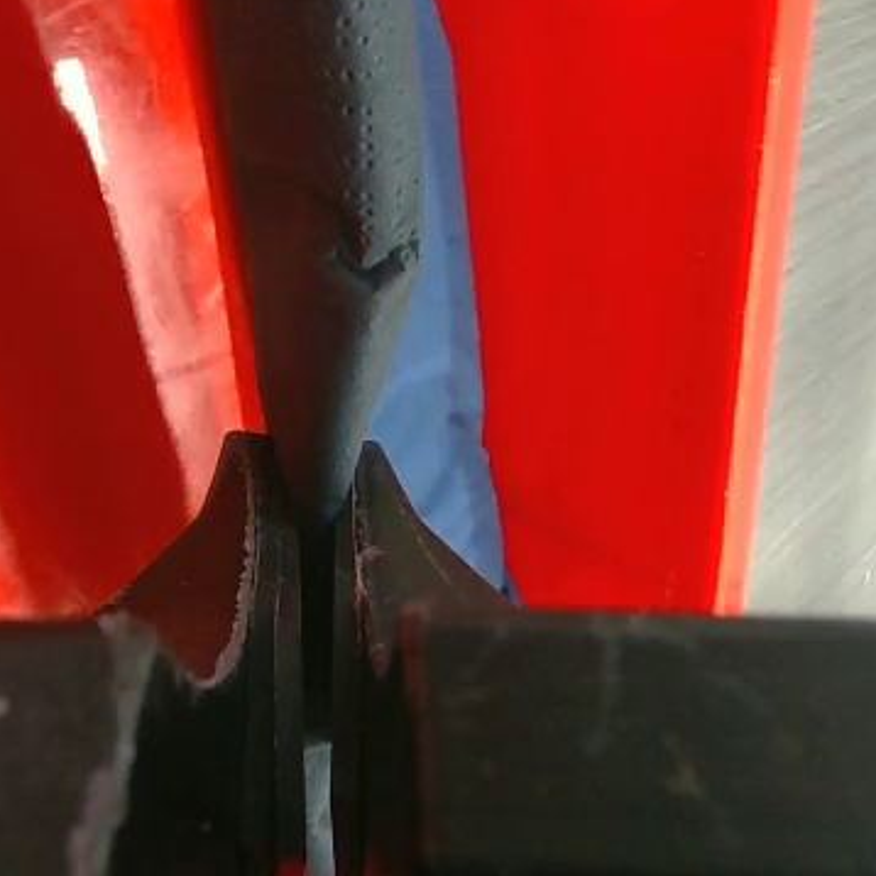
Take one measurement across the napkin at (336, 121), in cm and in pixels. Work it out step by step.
Actual size: about 1.9 cm
Opposite edges: (219, 133), (419, 114)
Size in pixels = sqrt((419 - 219)^2 + (133 - 114)^2) = 201 px
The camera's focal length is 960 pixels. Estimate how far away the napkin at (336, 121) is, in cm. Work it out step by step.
Depth = focal length * actual size / size in pixels = 960 * 1.9 / 201 = 9.1 cm
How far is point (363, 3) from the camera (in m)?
0.084
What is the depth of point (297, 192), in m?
0.093
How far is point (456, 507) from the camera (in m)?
0.221
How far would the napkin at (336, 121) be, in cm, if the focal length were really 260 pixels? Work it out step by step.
Depth = focal length * actual size / size in pixels = 260 * 1.9 / 201 = 2.5 cm
